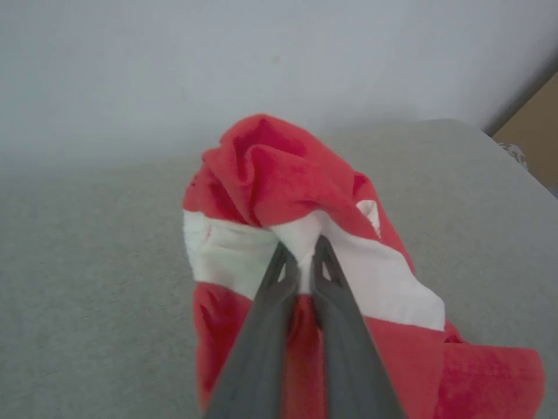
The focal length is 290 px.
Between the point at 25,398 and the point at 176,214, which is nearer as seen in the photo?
the point at 25,398

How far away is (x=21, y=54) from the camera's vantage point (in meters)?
0.277

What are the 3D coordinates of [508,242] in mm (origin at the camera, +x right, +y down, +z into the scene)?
(288, 42, 326)

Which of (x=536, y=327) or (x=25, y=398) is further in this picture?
(x=536, y=327)

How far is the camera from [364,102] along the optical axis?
545 millimetres

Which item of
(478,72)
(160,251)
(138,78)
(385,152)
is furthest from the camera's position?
(478,72)

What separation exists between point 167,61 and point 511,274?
465 millimetres

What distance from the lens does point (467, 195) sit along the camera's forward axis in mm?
366

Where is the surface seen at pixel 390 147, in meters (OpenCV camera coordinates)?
(0.165, -0.092, 0.408)

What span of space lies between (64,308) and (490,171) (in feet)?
1.804

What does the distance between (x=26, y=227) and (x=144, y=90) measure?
0.651ft

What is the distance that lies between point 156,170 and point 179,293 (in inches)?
5.46

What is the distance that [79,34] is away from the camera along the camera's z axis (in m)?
0.283

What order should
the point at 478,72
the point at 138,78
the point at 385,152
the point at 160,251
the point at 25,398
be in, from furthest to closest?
the point at 478,72
the point at 385,152
the point at 138,78
the point at 160,251
the point at 25,398

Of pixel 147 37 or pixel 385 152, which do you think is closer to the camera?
pixel 147 37

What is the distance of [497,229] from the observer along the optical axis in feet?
1.101

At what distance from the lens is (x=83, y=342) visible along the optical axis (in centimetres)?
18.9

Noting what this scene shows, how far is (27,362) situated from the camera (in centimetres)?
17.8

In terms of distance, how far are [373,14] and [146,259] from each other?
0.426m

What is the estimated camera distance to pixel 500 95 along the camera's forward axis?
77.9 centimetres

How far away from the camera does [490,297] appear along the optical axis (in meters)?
0.267

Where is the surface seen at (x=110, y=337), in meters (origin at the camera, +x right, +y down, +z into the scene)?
(-0.106, 0.081, 0.193)

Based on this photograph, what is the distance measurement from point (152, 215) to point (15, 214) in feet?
0.334
